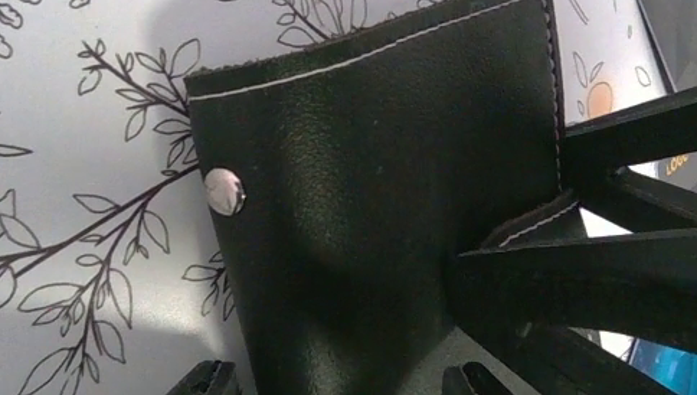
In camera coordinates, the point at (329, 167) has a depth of 3.5 inches.
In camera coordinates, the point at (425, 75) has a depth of 3.9 inches.
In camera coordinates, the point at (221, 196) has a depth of 3.3 inches.
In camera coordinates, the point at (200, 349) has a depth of 3.8 inches.
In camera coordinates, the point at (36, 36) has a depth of 3.0 inches.
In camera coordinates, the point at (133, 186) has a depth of 3.4 inches.
